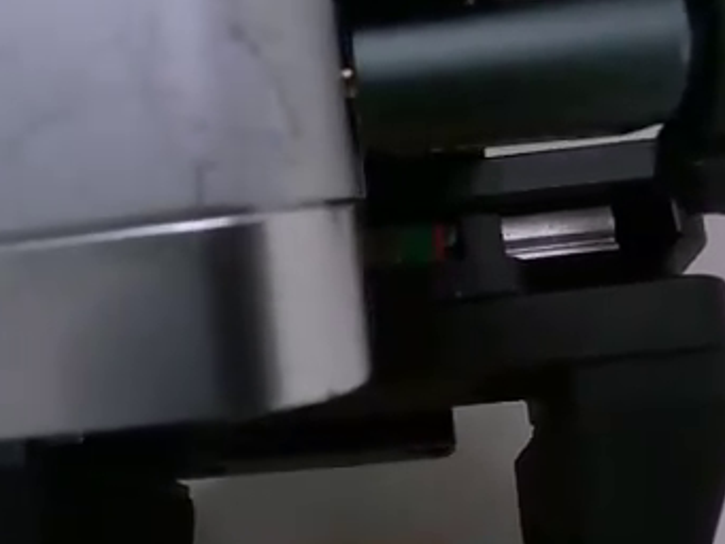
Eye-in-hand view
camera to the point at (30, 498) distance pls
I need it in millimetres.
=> 93 millimetres
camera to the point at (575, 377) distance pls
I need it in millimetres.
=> 92 millimetres
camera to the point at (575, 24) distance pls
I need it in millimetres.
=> 67 millimetres
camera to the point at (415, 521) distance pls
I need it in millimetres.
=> 167 millimetres
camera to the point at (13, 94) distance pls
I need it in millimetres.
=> 44 millimetres
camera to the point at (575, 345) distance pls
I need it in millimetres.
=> 93 millimetres
